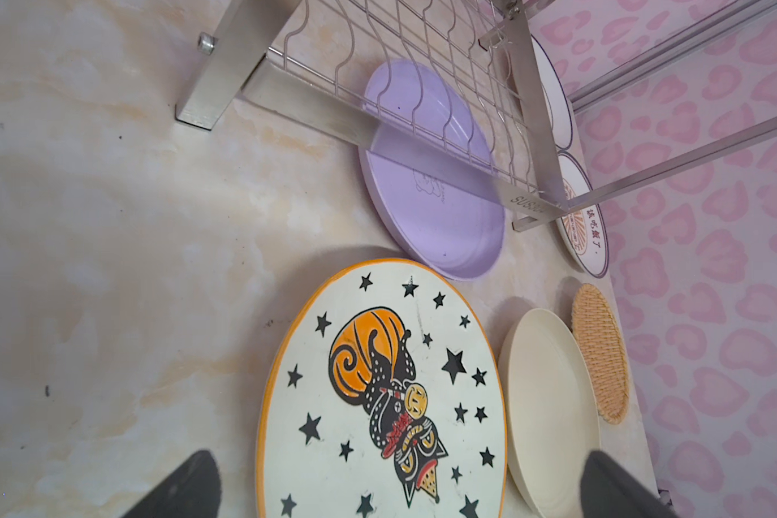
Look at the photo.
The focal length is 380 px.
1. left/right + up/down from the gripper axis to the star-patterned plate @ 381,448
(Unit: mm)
7 millimetres to the left, then 127 millimetres down.
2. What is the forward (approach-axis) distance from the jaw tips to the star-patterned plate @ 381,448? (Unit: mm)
Roughly 107 millimetres.
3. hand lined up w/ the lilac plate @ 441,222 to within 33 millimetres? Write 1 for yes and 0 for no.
0
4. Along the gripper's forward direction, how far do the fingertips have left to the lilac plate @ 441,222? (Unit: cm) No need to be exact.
Roughly 28 centimetres.
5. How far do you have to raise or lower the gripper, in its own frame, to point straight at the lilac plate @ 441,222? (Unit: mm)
48 millimetres down.
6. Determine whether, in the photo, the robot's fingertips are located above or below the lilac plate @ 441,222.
Below.
